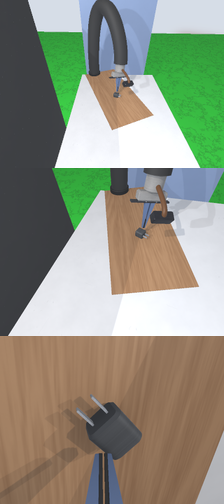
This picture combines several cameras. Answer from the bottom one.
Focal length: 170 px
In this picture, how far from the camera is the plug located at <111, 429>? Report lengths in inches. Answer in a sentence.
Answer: Relative to the camera, the plug located at <111, 429> sits at a depth of 4.2in.
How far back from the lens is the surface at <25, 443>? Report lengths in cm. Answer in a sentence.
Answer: Seen from the camera, the surface at <25, 443> lies at a depth of 12.2cm.
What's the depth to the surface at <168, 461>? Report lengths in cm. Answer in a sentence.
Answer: Seen from the camera, the surface at <168, 461> lies at a depth of 16.9cm.
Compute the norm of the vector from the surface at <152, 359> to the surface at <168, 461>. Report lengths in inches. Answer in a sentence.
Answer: In the real scene, the surface at <152, 359> and the surface at <168, 461> are separated by 3.9in, point to point.
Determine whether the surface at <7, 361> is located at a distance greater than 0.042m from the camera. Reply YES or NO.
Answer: YES
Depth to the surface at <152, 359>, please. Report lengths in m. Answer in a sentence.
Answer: Looking through the camera, the surface at <152, 359> is about 0.122m away.
